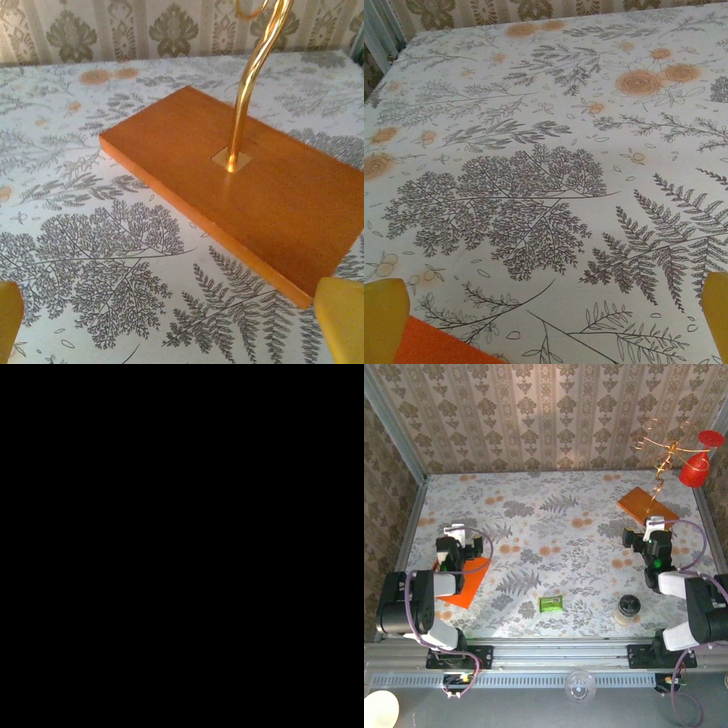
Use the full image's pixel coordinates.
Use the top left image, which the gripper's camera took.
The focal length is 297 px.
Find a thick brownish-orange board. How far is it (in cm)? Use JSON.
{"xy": [254, 189], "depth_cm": 22.5}
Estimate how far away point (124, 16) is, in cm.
39.1
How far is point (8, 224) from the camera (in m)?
0.229
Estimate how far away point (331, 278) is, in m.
0.088
